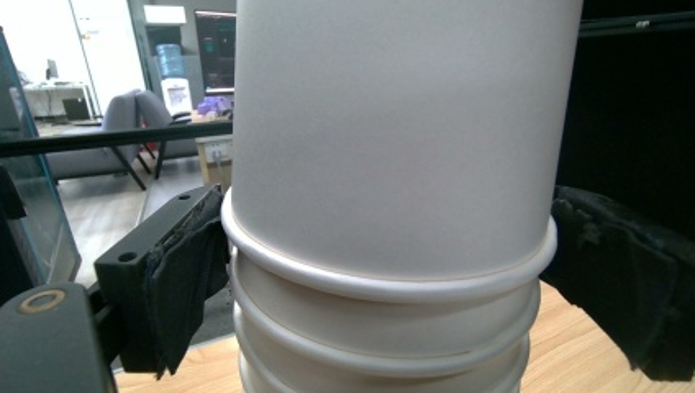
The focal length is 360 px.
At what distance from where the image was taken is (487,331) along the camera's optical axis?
6.3 centimetres

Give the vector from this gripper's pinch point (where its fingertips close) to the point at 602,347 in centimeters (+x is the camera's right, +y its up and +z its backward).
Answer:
(28.1, -16.5, -28.8)

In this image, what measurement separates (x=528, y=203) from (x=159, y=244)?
7.1 cm

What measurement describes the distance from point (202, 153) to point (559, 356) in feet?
4.45

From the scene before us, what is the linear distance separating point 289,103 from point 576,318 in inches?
20.58

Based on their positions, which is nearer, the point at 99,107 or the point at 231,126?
the point at 231,126

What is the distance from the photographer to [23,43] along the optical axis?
345.2 cm

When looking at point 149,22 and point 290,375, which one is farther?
point 149,22

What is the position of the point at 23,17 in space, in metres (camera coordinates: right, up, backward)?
(-3.102, 1.725, -3.402)

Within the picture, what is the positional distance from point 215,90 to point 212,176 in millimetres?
451

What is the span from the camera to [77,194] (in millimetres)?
2928

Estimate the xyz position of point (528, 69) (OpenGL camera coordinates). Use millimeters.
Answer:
(27, 19, -53)

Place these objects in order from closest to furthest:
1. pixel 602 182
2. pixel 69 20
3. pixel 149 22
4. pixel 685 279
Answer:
pixel 685 279 < pixel 602 182 < pixel 69 20 < pixel 149 22

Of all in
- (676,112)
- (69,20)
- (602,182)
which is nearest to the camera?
(676,112)

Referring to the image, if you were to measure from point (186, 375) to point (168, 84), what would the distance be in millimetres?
4430

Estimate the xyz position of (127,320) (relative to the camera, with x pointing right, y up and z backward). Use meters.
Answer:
(-0.042, -0.024, -0.068)

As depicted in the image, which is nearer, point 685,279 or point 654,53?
point 685,279

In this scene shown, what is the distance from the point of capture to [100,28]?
12.346ft

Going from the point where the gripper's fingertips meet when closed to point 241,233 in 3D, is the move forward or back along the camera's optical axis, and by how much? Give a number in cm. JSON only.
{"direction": "back", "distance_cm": 4.6}

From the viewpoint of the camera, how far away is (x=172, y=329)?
2.90 inches

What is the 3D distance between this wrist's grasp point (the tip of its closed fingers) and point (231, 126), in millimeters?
1056

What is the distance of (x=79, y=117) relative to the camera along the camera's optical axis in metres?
3.87

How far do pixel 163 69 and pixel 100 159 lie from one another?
1.85m

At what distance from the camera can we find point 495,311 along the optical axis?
63 millimetres

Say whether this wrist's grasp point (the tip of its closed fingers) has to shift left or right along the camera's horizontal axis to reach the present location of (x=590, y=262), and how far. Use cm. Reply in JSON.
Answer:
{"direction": "right", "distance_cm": 4.4}

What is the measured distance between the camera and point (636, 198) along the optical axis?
102.0cm

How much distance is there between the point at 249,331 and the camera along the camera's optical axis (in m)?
0.07
